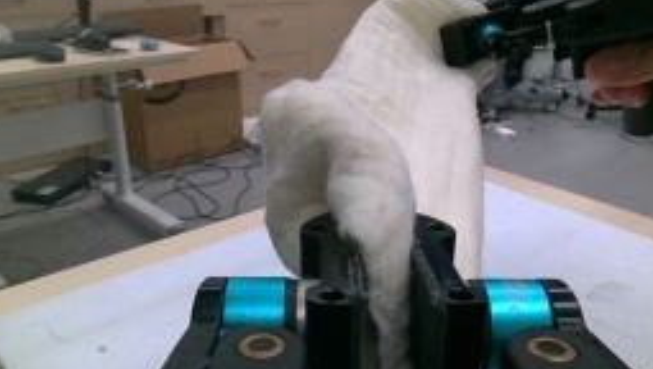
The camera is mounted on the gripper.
Q: Estimate depth: point (x=72, y=303).
A: About 17.7 in.
Q: What's the z-distance of point (x=162, y=70) from the camera?
A: About 94.0 in.
Q: depth of point (x=142, y=362)
A: About 15.1 in.
